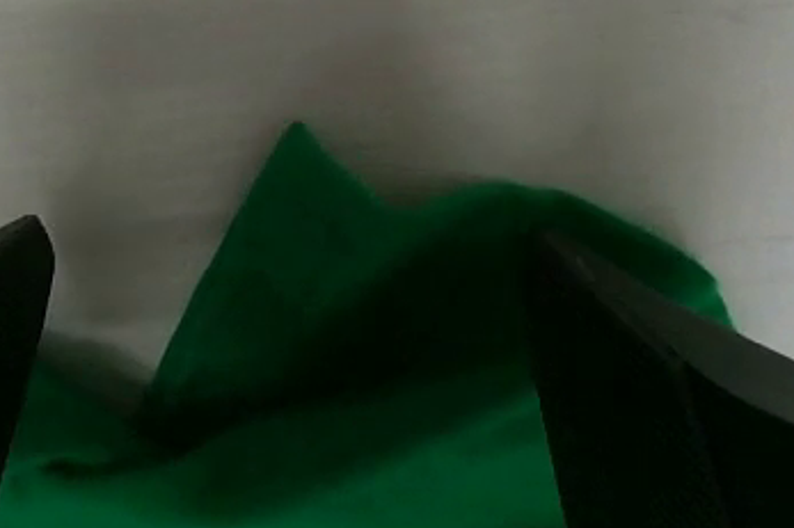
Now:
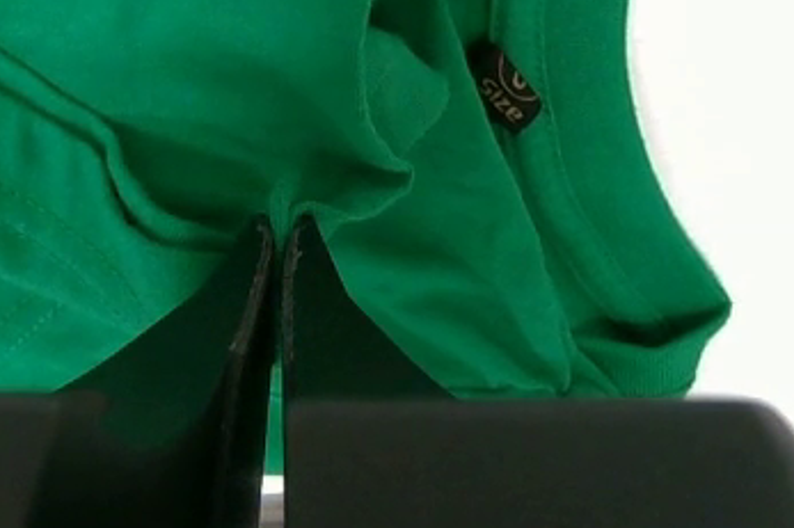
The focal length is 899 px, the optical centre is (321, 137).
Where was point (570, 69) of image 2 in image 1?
out of view
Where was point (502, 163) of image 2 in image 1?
out of view
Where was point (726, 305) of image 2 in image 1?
out of view
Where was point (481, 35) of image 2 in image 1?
out of view
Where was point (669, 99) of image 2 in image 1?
out of view
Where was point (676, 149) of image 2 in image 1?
out of view
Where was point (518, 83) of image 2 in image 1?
out of view
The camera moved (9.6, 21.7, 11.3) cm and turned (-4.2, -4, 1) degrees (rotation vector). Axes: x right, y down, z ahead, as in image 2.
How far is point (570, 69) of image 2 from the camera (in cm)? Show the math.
Match in image 1: out of view, so can't triangulate
Depth ≈ 16.5 cm
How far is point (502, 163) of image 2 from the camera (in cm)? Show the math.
Match in image 1: out of view, so can't triangulate
Depth ≈ 16.8 cm
